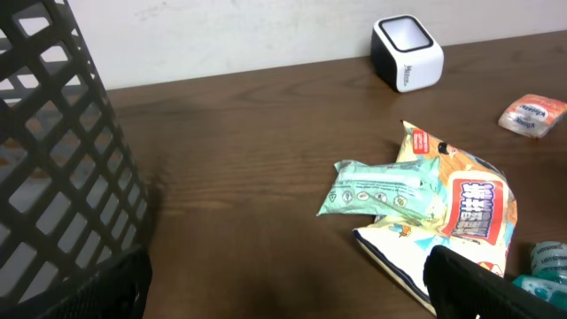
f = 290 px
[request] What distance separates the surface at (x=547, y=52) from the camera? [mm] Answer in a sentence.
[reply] The camera is separated from the surface at (x=547, y=52) by 545 mm.
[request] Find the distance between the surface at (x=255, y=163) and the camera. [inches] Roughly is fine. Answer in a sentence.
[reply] The range from the camera to the surface at (x=255, y=163) is 16 in.
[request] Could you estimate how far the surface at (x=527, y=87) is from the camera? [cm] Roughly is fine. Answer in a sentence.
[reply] The surface at (x=527, y=87) sits 47 cm from the camera.
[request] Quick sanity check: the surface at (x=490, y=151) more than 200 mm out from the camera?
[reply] yes
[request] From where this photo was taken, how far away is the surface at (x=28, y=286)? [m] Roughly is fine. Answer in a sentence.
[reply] From the viewpoint of this photo, the surface at (x=28, y=286) is 0.16 m away.
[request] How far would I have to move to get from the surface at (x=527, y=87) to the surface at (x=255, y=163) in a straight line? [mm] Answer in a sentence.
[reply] The real-world distance between the surface at (x=527, y=87) and the surface at (x=255, y=163) is approximately 464 mm.
